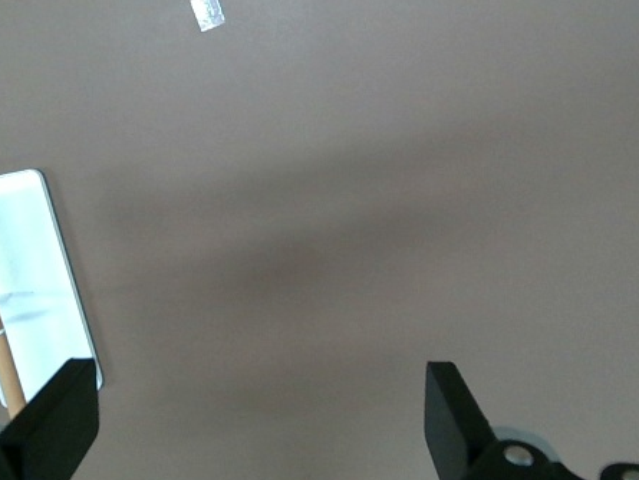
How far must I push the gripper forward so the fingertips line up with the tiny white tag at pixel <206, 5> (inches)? Around 14.2 in
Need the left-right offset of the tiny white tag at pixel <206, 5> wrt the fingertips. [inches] Left 3.0 in
